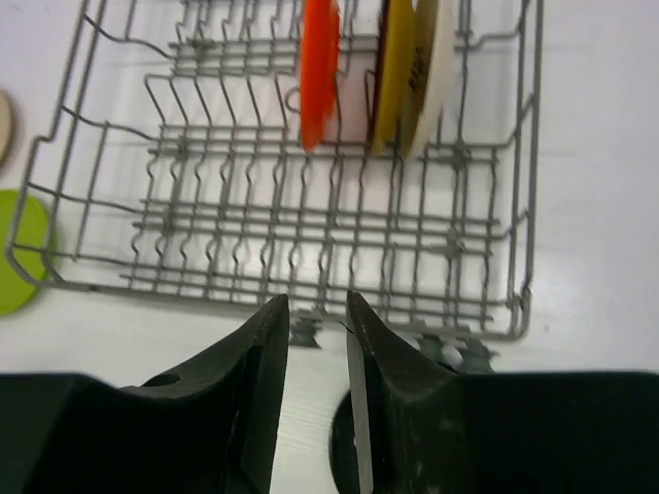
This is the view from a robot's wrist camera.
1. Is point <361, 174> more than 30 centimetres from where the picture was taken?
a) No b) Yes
b
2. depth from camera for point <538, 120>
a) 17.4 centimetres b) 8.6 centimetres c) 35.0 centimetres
c
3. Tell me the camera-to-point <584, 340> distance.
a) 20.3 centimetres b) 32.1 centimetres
b
